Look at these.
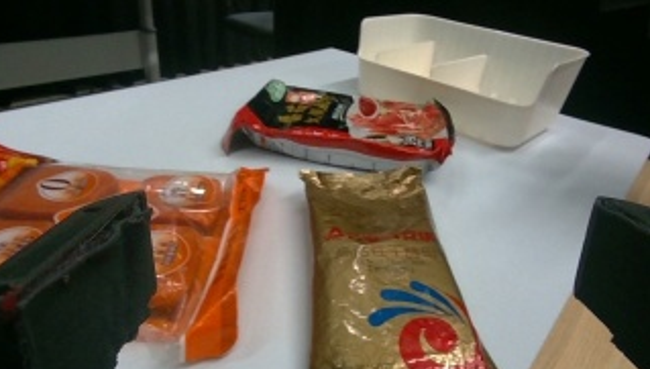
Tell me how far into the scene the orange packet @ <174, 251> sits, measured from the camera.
About 24.4 centimetres from the camera.
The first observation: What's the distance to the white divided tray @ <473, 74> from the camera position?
Roughly 55.2 centimetres from the viewpoint.
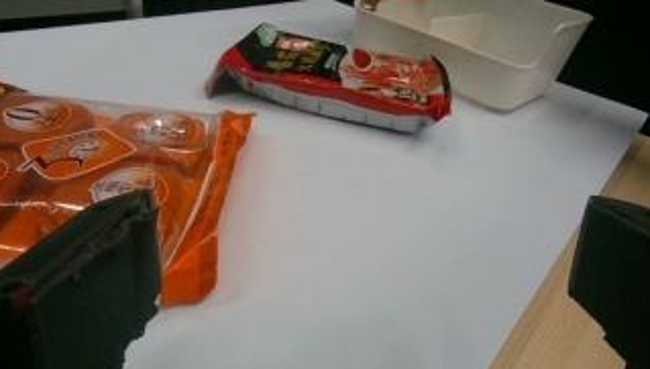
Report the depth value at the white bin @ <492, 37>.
I'd estimate 54.3 centimetres.
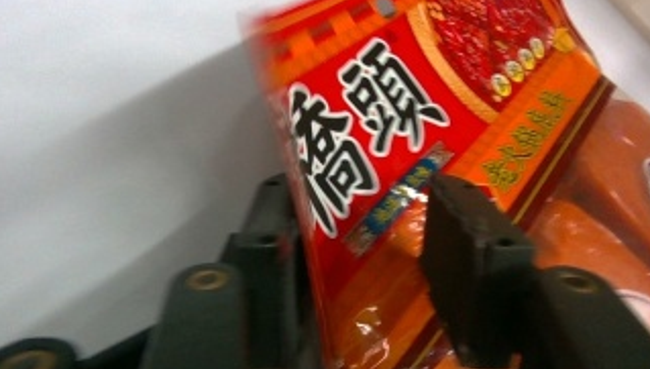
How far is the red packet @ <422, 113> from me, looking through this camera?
The camera is 12.6 centimetres from the red packet @ <422, 113>.
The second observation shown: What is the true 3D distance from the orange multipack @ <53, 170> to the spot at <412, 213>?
Around 20.8 centimetres.
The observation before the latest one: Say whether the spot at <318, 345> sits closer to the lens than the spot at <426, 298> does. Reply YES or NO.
YES
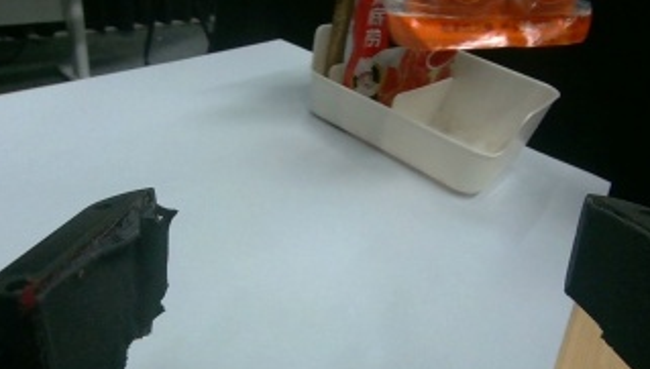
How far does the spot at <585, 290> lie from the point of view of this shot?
Maybe 8.4 centimetres.
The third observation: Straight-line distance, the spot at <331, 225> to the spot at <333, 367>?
Looks like 3.1 centimetres.
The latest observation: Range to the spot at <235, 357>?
The depth is 23.8 centimetres.
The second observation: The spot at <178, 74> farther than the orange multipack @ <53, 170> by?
17.9 centimetres farther.
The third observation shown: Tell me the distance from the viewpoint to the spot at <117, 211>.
It's about 9.8 centimetres away.
